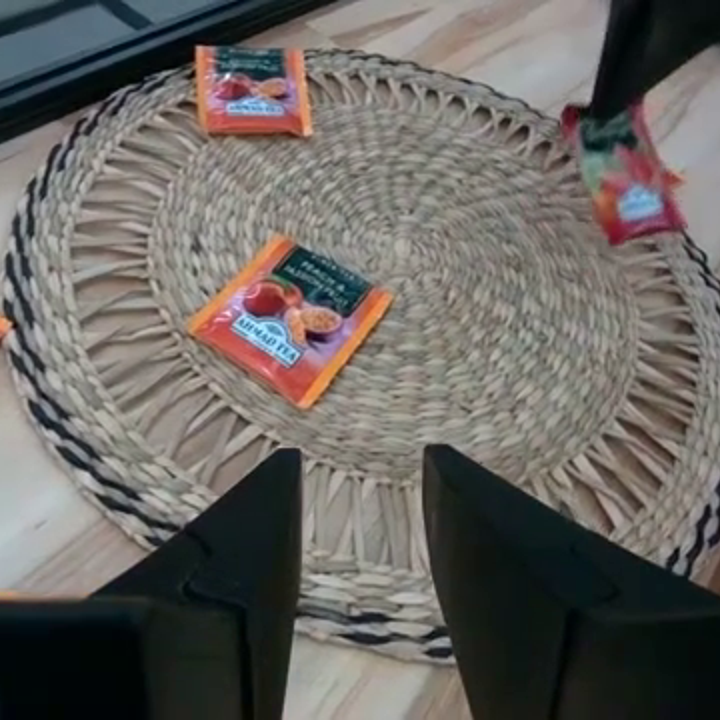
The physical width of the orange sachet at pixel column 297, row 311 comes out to 6 centimeters.
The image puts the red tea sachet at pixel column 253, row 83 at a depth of 38 centimeters.
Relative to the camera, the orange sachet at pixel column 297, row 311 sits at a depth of 29 centimeters.
